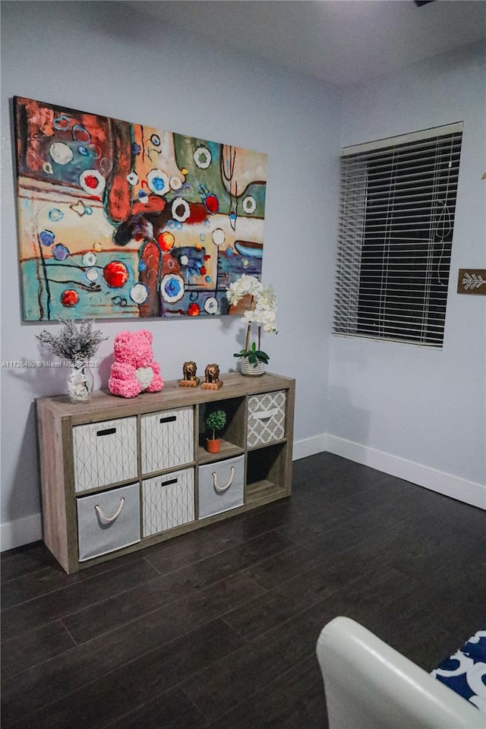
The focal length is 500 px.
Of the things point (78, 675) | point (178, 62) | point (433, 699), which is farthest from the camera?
point (178, 62)

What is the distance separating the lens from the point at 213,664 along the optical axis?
5.55 ft

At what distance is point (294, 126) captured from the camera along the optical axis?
3.18 meters

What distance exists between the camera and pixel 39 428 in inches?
91.2

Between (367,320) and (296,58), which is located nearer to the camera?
(296,58)

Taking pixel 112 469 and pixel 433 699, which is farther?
pixel 112 469

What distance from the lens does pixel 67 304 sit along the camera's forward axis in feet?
7.70

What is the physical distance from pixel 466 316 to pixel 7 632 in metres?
2.72

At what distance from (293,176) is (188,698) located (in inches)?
113

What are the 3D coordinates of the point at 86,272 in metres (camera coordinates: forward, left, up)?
(2.38, 0.75, 0.44)

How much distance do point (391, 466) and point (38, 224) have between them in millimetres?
2575

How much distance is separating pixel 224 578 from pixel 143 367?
1.04 m

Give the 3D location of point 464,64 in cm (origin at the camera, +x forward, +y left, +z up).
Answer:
(279, -124, 168)

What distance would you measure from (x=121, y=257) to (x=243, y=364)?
95 centimetres

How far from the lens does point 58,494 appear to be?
219 centimetres

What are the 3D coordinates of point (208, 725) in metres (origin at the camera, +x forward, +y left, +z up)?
(1.47, 0.10, -1.07)

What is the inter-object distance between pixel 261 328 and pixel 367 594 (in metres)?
1.70

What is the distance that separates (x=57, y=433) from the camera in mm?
2105

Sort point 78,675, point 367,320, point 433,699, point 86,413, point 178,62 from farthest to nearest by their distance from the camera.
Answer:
1. point 367,320
2. point 178,62
3. point 86,413
4. point 78,675
5. point 433,699

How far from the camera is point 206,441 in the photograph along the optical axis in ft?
8.97

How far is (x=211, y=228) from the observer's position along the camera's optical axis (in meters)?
2.81

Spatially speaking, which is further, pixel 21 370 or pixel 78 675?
pixel 21 370

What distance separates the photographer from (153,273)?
2.61 m
